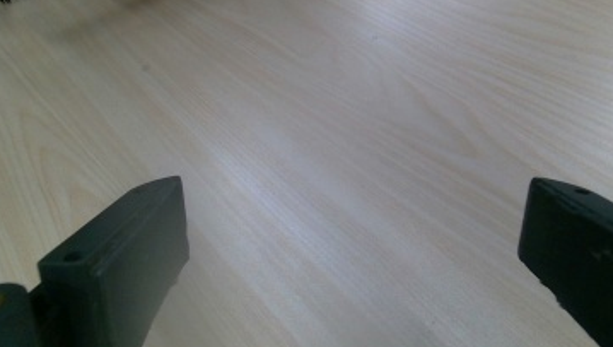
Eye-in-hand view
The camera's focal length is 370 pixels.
<question>Pick the nearer of pixel 79,125 and pixel 210,183.</question>
<answer>pixel 210,183</answer>
<question>Pick the nearer of pixel 21,265 and pixel 106,311.</question>
<answer>pixel 106,311</answer>
<question>Pick the nearer of pixel 513,272 and pixel 36,5.</question>
<answer>pixel 513,272</answer>
